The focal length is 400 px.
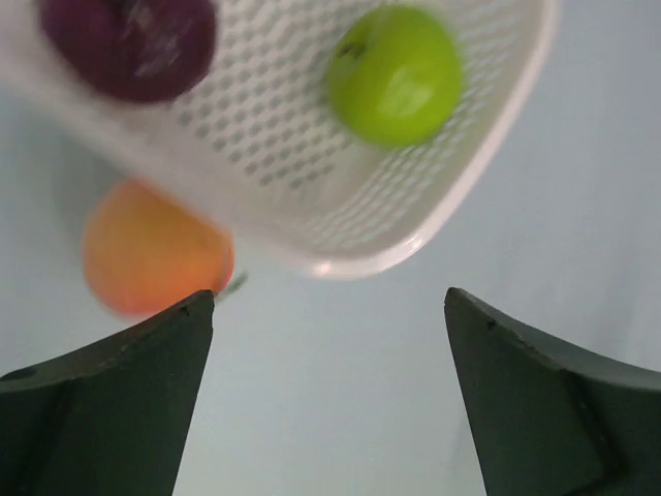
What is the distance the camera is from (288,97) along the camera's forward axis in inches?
10.05

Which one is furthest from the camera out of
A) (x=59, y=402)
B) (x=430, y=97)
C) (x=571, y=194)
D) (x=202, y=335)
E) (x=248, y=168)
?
(x=571, y=194)

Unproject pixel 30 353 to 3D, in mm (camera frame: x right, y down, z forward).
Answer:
(-180, 63, 235)

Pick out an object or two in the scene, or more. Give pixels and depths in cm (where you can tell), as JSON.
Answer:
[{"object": "lime-green ball", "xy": [394, 73], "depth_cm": 20.2}, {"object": "white basket", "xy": [309, 175], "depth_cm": 26.4}, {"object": "orange-red fruit", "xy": [151, 248]}]

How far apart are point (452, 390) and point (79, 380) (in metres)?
0.345

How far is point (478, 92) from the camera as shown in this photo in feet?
0.736

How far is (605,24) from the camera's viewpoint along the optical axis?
1.219 feet

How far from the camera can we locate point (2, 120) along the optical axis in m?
0.215

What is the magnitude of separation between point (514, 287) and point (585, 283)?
9.9 centimetres

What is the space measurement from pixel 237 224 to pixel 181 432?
0.092 m

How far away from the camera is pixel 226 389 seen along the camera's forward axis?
0.926ft

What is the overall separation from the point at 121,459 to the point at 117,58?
0.162 m

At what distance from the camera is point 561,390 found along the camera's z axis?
0.241 feet

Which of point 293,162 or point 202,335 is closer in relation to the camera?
point 202,335

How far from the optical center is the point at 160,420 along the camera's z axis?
102 millimetres

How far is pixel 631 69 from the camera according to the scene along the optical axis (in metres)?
0.394

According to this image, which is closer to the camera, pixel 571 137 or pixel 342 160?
pixel 342 160

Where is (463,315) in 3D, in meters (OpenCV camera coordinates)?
(0.042, 0.022, 0.129)
